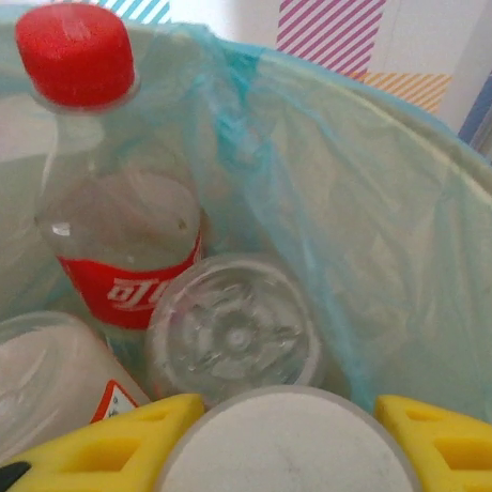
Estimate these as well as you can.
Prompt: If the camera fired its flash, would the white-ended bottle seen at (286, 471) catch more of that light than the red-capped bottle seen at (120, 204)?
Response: yes

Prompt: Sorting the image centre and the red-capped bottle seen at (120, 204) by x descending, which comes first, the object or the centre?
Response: the centre

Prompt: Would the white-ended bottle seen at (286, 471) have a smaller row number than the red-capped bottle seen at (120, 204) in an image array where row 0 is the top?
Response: no

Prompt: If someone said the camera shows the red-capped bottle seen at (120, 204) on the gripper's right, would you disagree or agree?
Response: disagree

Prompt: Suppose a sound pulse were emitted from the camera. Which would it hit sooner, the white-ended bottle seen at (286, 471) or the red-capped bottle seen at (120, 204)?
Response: the white-ended bottle

